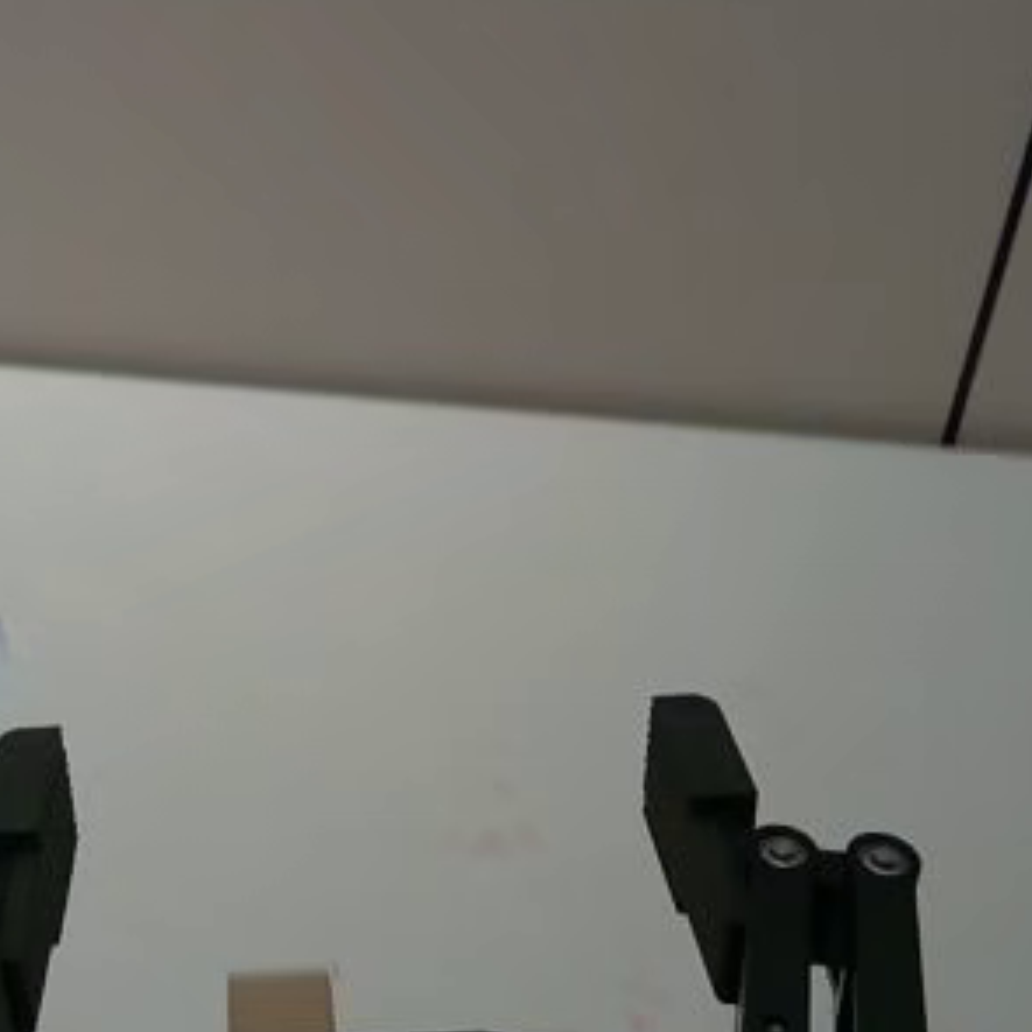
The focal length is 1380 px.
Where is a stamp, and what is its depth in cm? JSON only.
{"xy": [274, 1005], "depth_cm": 28.1}
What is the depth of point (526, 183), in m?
0.42
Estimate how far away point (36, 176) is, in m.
0.45
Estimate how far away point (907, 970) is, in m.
0.14
